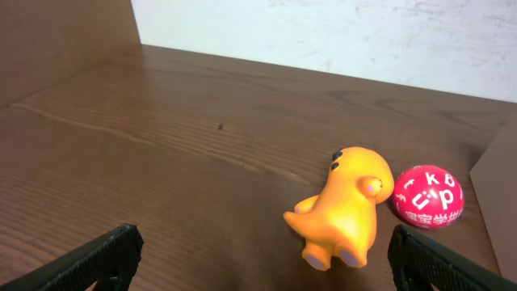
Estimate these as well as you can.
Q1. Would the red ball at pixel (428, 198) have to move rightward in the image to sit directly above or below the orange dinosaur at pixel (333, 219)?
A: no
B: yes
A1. A: no

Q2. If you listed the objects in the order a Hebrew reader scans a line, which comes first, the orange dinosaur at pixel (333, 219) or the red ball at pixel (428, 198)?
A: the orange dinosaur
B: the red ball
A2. B: the red ball

